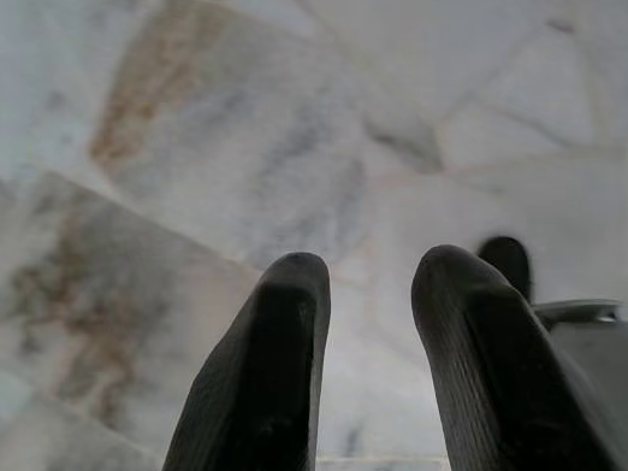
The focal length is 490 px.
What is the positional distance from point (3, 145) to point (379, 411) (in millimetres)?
757

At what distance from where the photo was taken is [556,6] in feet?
1.969

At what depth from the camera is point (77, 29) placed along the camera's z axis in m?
0.815

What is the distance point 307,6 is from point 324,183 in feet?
0.800

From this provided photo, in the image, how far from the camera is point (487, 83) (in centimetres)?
62.3

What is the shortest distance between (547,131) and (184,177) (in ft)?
1.651

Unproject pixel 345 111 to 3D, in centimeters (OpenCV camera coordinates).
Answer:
(4.4, -16.9, 66.9)

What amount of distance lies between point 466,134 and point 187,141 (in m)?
0.395

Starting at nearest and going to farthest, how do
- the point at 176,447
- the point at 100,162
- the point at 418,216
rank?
the point at 176,447
the point at 418,216
the point at 100,162

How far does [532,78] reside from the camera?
610 millimetres

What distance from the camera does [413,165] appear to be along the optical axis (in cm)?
65.1

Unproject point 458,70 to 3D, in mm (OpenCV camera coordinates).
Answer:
(189, -215, 631)

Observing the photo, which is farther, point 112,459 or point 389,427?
point 112,459

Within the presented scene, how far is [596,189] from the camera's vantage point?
1.963ft

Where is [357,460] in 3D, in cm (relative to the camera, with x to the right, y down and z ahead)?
(6.2, 31.7, 68.7)

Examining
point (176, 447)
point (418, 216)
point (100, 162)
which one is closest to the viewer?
point (176, 447)

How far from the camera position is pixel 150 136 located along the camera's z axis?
2.452 feet

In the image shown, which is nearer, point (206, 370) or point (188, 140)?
point (206, 370)

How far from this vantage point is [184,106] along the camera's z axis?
2.389 ft

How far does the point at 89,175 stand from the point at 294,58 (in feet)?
1.233

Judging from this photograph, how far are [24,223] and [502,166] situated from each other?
762 millimetres

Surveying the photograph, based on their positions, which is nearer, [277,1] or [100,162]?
[277,1]

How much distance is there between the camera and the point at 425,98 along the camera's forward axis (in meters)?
0.643
